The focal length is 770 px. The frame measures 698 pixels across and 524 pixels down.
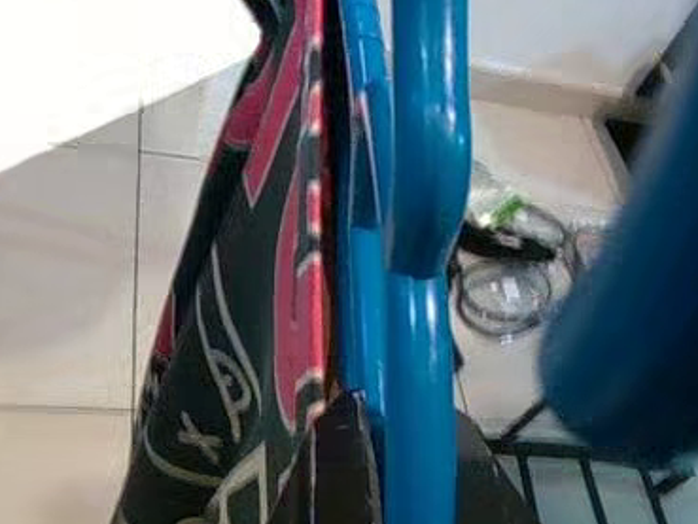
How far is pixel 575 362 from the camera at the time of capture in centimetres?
8.2

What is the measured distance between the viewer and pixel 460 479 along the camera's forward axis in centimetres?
8.0

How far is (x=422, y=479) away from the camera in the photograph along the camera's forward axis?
0.07m

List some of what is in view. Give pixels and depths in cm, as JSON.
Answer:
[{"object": "blue bar", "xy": [418, 362], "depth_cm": 7.2}]

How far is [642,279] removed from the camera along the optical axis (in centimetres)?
7.4

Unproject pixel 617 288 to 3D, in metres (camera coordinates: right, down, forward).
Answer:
(0.027, 0.003, 0.077)

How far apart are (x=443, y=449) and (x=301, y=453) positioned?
0.061ft

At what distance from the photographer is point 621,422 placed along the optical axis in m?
0.08

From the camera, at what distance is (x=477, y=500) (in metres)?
0.08

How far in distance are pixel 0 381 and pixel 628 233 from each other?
124.0 centimetres

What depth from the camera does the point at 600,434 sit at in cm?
8.0

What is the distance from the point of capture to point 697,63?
3.07 inches

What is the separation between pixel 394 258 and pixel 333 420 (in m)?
0.03

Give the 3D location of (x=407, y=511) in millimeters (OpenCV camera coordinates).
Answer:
(5, 22, 68)
